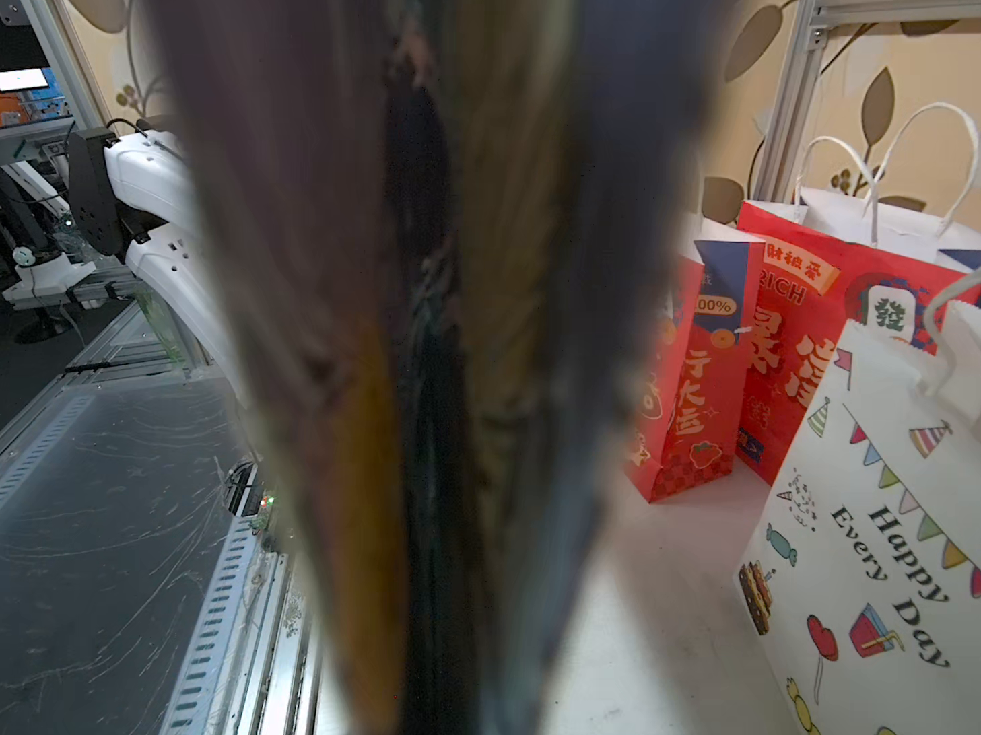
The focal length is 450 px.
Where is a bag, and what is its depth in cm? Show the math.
Location: (686, 429)
Opposite edges: (674, 493), (731, 228)
Size in the image = √((731 - 674)² + (493 - 228)²) = 271 px
Actual size ≈ 27.0 cm
Distance from the camera = focal length × actual size / size in the image = 450 × 27.0 / 271 = 44.8 cm
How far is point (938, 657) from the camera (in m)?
0.216
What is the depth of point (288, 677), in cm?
40.5
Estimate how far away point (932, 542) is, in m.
0.217
